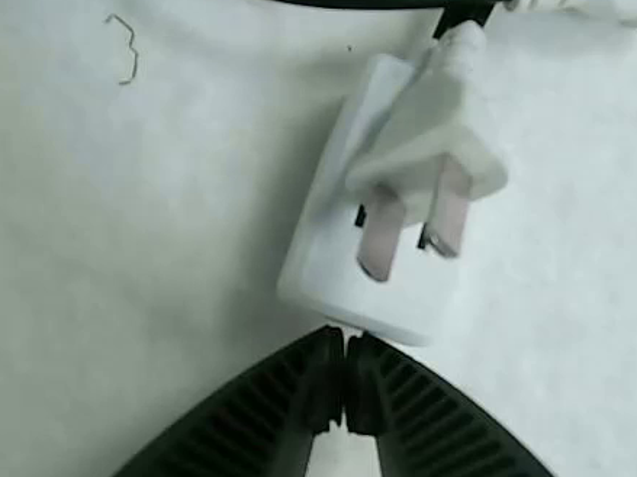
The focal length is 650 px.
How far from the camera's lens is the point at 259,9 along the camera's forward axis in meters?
0.143

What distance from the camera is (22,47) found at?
0.460 ft

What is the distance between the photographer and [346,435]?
0.136 meters

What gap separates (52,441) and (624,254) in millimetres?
127

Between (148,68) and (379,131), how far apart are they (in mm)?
52

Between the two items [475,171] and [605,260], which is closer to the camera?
[475,171]

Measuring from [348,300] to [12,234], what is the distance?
0.068 meters

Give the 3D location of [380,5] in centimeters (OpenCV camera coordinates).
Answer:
(1.2, -4.4, 12.5)

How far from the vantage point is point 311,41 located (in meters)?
0.143

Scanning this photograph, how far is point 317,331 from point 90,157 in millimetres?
58

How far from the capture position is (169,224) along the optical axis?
13.9 cm

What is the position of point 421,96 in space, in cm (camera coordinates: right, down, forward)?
(1.9, -2.6, 11.8)

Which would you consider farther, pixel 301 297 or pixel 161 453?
pixel 301 297

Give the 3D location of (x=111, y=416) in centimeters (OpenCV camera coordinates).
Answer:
(-4.1, 3.6, 13.4)

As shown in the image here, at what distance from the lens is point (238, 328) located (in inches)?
5.40

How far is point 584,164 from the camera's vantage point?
0.471 feet

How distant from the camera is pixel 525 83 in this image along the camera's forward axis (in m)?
0.145

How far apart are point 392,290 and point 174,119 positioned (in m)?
0.058

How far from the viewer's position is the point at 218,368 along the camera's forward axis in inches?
5.37

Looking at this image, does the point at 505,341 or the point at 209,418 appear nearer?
the point at 209,418

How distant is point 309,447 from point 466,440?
0.032m
